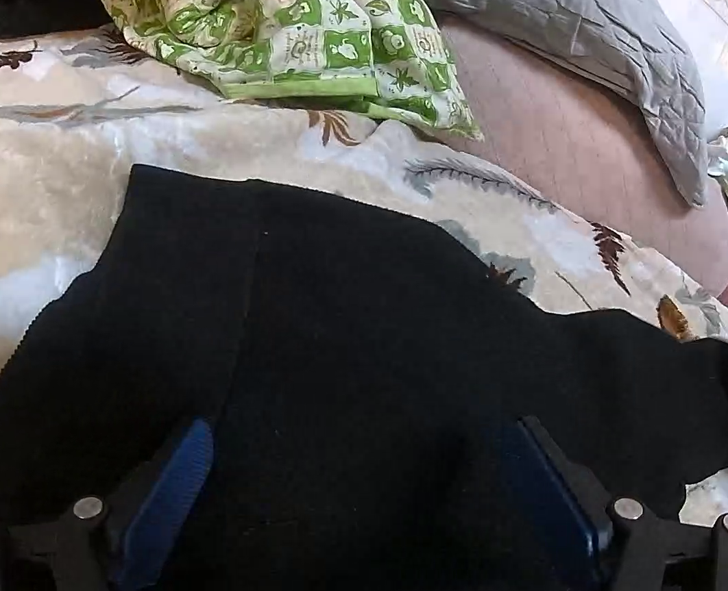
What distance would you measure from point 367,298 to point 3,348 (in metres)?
0.126

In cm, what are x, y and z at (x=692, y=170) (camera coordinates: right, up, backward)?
(43.5, 16.8, -41.5)

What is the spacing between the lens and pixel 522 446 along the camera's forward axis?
105 mm

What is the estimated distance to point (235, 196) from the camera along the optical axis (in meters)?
0.166

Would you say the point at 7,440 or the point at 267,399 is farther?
the point at 267,399

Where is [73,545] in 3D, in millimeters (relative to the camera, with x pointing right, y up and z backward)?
(-54, -46, -54)

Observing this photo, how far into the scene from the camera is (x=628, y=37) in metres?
0.352

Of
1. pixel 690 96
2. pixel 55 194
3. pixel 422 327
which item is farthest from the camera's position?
pixel 690 96

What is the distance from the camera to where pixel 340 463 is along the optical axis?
0.117 metres

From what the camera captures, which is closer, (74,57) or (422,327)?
(422,327)

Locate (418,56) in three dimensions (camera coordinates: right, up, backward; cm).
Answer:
(5.1, 22.0, -34.2)

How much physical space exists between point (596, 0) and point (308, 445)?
1.728ft

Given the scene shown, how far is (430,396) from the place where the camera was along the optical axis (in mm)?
140

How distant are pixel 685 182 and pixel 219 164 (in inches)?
22.50

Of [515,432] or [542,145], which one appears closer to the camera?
[515,432]

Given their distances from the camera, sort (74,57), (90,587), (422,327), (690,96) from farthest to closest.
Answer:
(690,96) → (74,57) → (422,327) → (90,587)

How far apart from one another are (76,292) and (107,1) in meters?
0.386

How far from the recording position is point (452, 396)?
143mm

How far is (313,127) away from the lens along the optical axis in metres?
0.281

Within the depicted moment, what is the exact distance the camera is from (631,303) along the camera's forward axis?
33.4 cm

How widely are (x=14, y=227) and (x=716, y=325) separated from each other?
654mm

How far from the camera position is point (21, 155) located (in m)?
0.103

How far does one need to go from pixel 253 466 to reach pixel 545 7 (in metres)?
0.509
